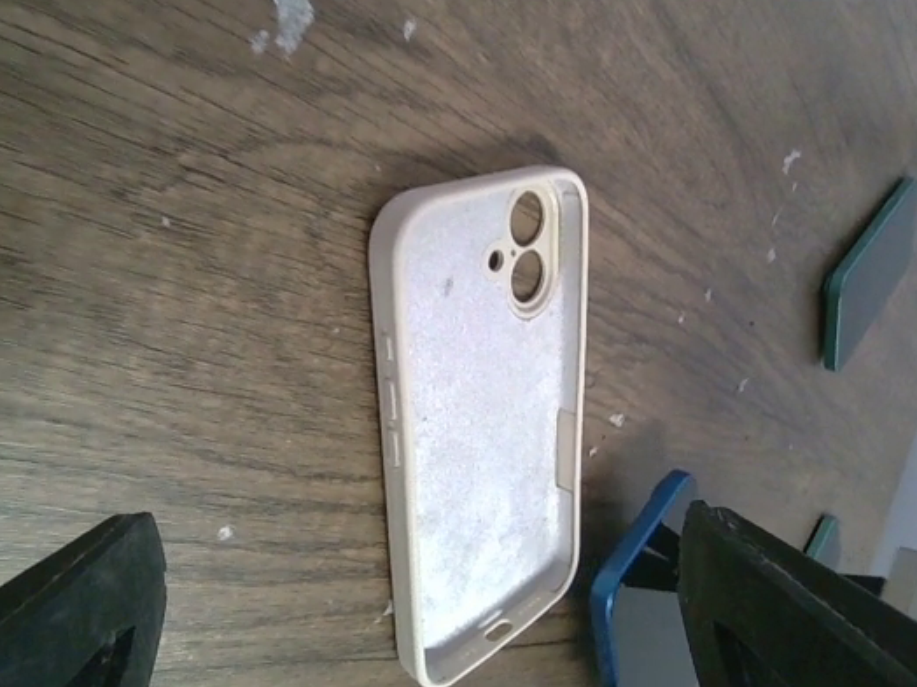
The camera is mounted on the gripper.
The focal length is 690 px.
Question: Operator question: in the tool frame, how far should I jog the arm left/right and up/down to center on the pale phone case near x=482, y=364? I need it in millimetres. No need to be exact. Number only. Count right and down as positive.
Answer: 19, 31

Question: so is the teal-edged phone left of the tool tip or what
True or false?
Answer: false

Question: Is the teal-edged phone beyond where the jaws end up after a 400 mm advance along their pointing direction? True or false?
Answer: false

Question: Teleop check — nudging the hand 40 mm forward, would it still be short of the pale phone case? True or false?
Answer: true

